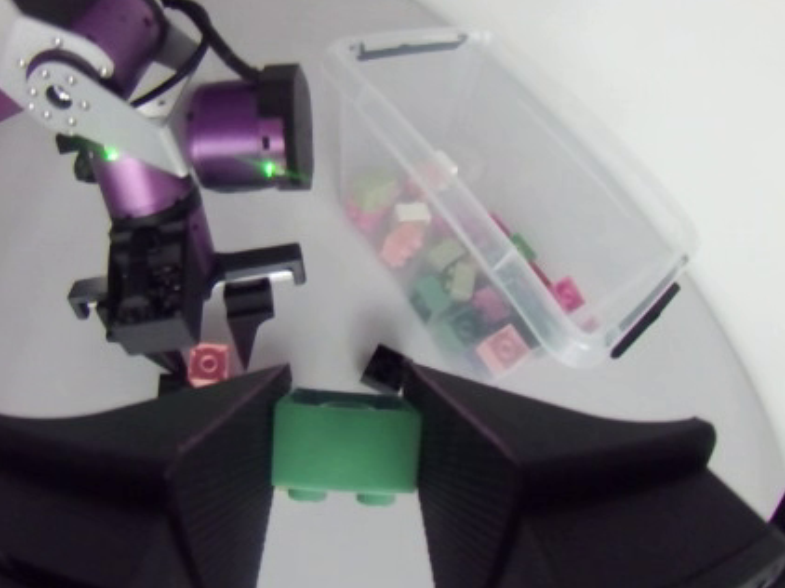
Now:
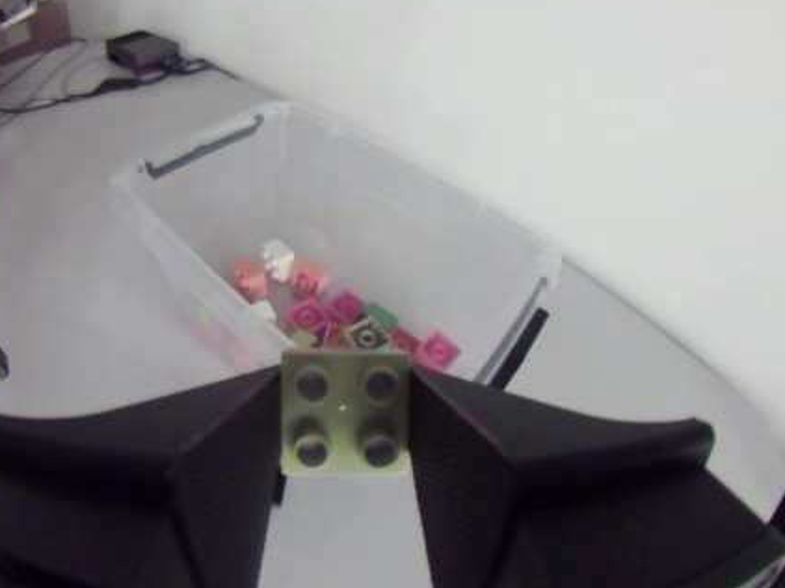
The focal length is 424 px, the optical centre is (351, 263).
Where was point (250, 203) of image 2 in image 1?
[430, 111]
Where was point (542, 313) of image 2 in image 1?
[675, 286]
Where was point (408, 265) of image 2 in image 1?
[562, 210]
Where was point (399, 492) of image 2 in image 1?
hidden
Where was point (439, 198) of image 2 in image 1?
[612, 159]
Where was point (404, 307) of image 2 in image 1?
[543, 248]
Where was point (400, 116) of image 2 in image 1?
[565, 77]
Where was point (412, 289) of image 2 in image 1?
[557, 233]
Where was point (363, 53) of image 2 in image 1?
[544, 8]
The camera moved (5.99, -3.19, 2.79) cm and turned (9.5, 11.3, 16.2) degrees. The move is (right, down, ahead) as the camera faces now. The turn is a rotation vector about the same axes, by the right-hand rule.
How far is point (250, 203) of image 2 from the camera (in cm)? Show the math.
Match in image 1: (430, 111)
Lens distortion: too large to triangulate
Depth by eye ≈ 39.9 cm
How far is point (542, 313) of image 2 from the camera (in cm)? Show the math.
Match in image 1: (675, 286)
Lens distortion: too large to triangulate
Depth by eye ≈ 24.9 cm
